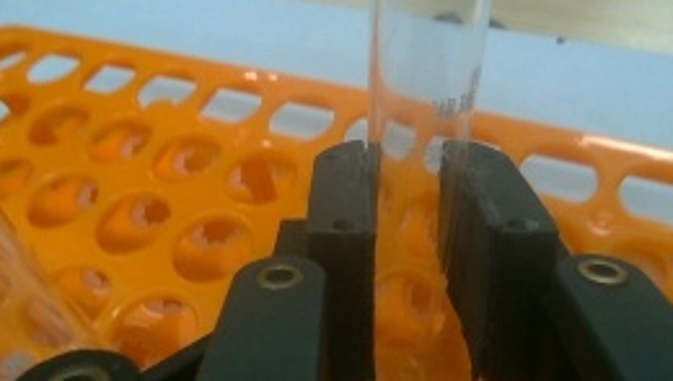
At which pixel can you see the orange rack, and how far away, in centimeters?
(143,146), 15.6 centimeters

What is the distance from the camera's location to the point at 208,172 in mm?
144

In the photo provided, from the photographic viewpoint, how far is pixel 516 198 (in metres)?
0.083

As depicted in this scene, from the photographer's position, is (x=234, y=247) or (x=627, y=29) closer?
(x=234, y=247)

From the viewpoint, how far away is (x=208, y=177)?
0.467 ft

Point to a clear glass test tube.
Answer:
(433, 9)

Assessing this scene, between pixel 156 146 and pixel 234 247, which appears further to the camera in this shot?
pixel 156 146

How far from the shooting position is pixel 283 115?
6.18 inches

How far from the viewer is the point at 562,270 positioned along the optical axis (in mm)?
73

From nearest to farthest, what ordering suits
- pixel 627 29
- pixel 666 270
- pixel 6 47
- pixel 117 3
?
pixel 666 270 → pixel 6 47 → pixel 627 29 → pixel 117 3

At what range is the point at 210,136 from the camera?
152mm

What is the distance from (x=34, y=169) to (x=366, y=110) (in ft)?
0.293

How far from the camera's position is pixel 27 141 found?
0.161 metres

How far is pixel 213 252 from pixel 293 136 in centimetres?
4.0

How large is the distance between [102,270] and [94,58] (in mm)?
88

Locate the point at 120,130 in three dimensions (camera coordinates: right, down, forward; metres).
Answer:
(-0.060, -0.017, 0.161)

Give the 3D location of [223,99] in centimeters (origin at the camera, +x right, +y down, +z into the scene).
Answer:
(-3.3, -2.7, 16.8)

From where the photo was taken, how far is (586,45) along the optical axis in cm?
23.9

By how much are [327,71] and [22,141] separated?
0.127 meters
